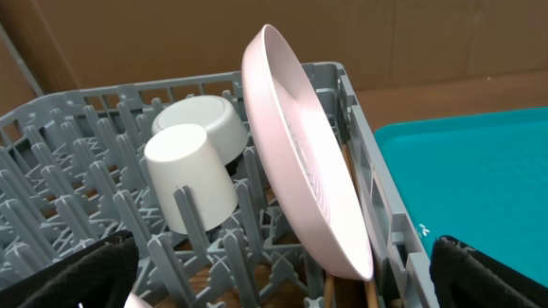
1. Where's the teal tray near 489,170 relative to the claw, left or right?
Should be right.
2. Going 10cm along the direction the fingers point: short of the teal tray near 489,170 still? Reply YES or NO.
YES.
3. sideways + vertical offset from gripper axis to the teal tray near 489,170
Move 24.2cm right and 11.9cm down.
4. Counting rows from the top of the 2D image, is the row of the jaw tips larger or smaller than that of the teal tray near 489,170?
The row number is larger for the jaw tips.
